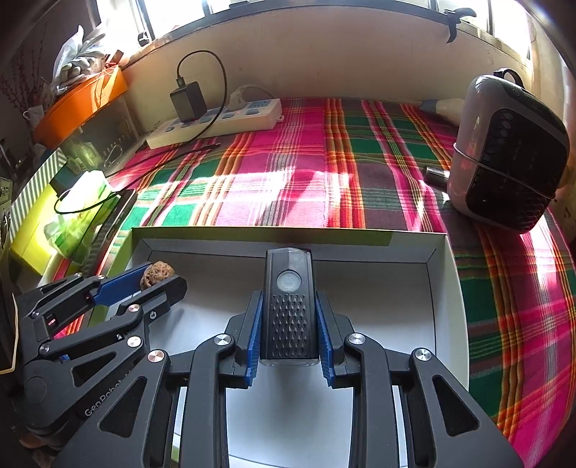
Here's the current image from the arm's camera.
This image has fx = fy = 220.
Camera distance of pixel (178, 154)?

12 in

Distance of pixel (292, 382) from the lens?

4 in

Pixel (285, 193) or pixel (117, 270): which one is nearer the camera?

Pixel (117, 270)

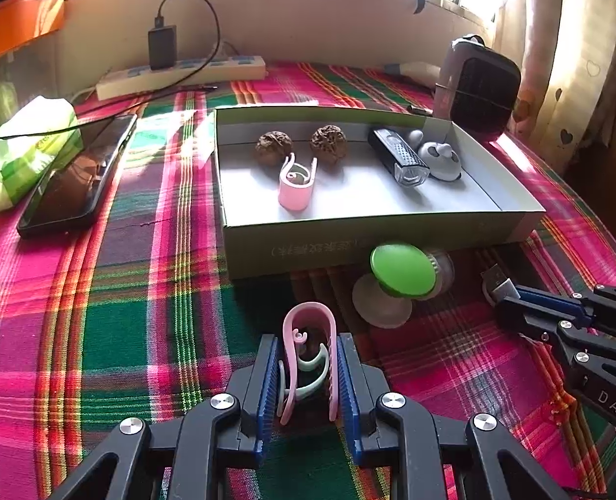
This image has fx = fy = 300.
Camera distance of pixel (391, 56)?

21 in

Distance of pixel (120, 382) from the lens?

4 in

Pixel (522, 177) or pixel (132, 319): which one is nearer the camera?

Pixel (132, 319)

